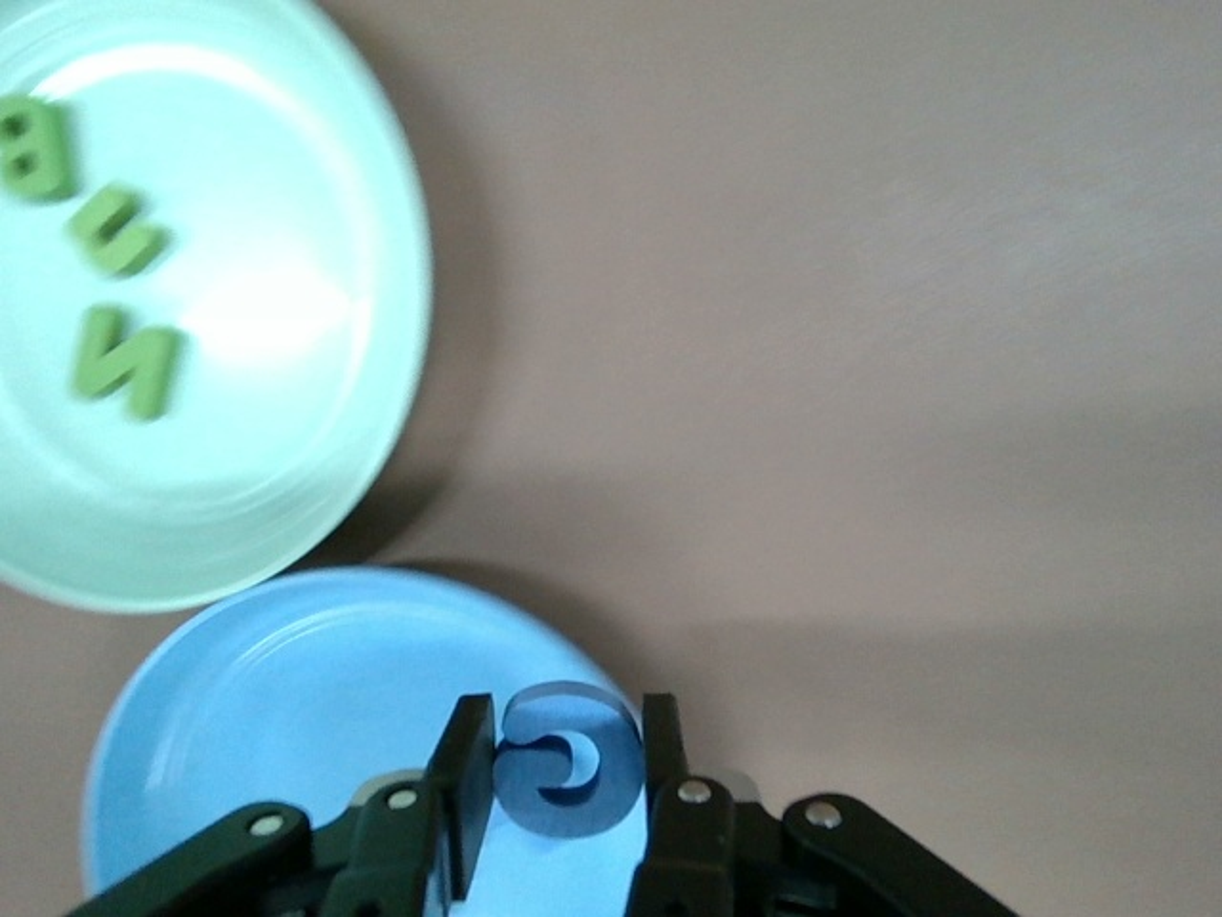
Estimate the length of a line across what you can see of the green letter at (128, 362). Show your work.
Real span ≈ 3.3 cm
Opposite edges: (79, 350), (172, 373)
Span in the image = √((172 - 79)² + (373 - 350)²) = 96 px
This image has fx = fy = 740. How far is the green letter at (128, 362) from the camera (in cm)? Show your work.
Distance = focal length × real span / span in the image = 740 × 3.3 / 96 = 25.4 cm
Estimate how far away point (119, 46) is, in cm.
23.7
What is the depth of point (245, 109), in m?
0.234
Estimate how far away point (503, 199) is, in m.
0.229
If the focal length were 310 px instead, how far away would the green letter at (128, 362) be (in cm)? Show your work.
Distance = focal length × real span / span in the image = 310 × 3.3 / 96 = 10.7 cm
